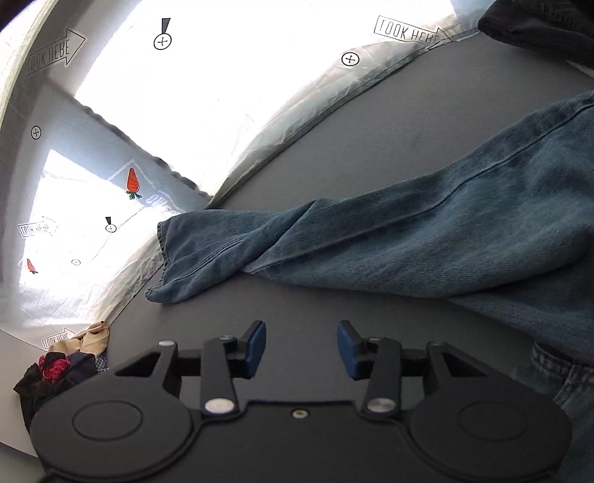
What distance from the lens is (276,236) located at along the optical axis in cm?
31.2

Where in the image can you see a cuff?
(167, 260)

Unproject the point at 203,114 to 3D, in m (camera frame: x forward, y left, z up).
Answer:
(0.387, 0.163, 0.233)

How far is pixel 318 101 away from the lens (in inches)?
16.40

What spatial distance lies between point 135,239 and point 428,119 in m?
0.621

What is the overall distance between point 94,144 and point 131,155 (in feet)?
0.268

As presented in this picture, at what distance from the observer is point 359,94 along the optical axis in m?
0.397

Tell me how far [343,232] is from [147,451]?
0.232 m

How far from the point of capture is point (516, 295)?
144 mm

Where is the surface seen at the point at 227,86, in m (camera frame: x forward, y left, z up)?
(0.360, 0.118, 0.269)

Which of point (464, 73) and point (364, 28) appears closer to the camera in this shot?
point (464, 73)

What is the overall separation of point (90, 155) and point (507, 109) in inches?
25.10

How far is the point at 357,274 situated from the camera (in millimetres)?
224

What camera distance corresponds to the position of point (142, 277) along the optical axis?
2.047ft

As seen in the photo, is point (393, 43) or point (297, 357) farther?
point (393, 43)

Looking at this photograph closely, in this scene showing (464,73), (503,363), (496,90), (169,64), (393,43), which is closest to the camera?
(503,363)

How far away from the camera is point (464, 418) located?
0.152 feet

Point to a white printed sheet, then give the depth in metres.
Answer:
[222, 93], 0.367 metres

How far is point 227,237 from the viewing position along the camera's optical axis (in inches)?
16.19
